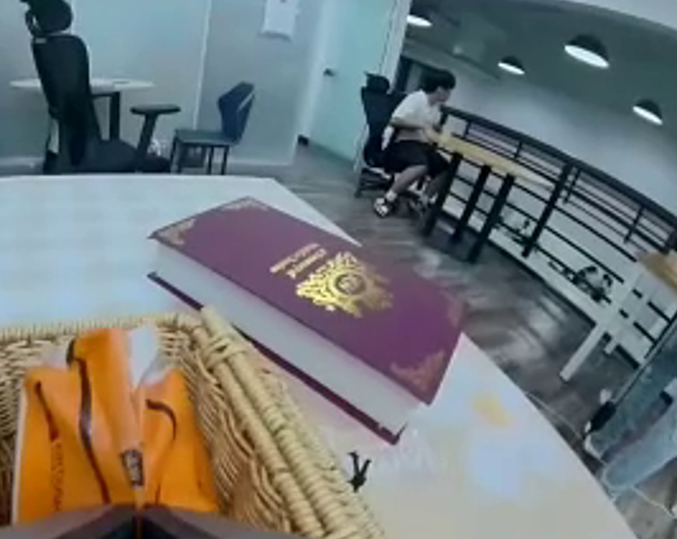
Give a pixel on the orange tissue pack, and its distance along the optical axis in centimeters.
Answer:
(100,418), 10.5 centimeters

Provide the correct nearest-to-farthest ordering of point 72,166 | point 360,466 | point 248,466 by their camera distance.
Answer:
point 248,466
point 360,466
point 72,166

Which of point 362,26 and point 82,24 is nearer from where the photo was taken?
point 82,24

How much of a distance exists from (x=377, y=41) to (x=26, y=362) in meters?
4.664

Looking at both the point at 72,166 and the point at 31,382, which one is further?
the point at 72,166

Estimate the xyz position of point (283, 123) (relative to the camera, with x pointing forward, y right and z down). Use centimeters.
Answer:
(377.0, -45.2, -141.7)

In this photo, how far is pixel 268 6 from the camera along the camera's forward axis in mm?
3176

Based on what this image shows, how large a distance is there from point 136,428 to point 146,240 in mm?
361

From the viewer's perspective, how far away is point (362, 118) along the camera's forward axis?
4.359 m

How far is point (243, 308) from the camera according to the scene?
31.8cm

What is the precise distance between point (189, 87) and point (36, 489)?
3.544m

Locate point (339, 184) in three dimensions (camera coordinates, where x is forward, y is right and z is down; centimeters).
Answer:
(391.1, 3.3, -81.2)

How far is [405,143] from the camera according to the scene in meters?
3.451

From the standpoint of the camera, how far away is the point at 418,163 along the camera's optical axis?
345.4 cm

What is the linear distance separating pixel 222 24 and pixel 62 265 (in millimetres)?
3424

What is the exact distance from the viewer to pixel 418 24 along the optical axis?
4711 mm

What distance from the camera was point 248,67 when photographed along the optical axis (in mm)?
3299

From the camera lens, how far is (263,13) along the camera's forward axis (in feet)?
10.411

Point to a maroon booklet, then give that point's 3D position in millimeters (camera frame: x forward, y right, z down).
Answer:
(319, 288), at (342, -16, 16)
